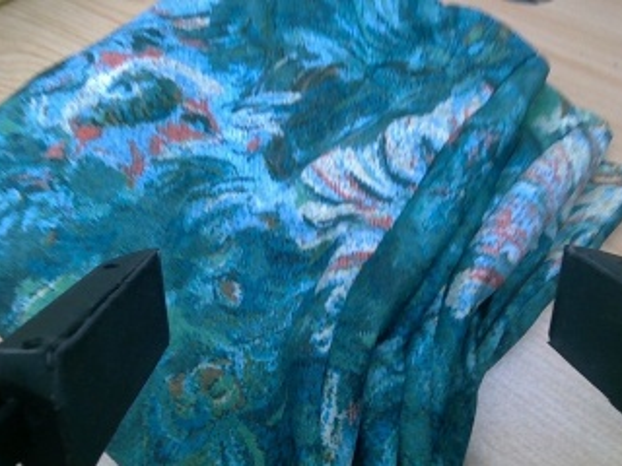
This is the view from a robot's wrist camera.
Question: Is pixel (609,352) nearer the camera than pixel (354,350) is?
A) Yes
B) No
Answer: A

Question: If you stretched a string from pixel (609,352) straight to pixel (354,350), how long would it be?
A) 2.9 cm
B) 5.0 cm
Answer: B

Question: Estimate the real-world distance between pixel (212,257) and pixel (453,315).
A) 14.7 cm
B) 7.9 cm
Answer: B

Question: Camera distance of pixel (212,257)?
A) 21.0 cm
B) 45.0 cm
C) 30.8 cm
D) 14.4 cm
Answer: D

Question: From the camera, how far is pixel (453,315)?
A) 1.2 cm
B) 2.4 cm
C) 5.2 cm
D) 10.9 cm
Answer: D

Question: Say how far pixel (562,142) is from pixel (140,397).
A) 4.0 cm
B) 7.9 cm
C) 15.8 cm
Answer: C

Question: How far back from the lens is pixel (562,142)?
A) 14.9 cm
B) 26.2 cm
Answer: A

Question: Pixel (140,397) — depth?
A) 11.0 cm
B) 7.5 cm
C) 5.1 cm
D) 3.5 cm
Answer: A

